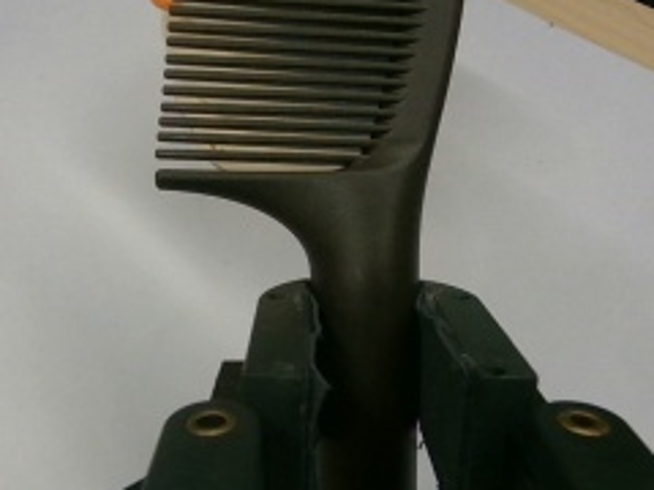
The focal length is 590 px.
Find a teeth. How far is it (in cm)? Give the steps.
Location: (290, 39)
Edge pixels: (170, 70), (404, 70)
Apparent span = 404 - 170 = 234 px
Actual span ≈ 4.1 cm
Distance from the camera = focal length · actual span / apparent span = 590 · 4.1 / 234 = 10.3 cm
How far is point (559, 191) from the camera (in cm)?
25.4
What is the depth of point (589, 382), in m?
0.20
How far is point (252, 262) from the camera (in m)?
0.23
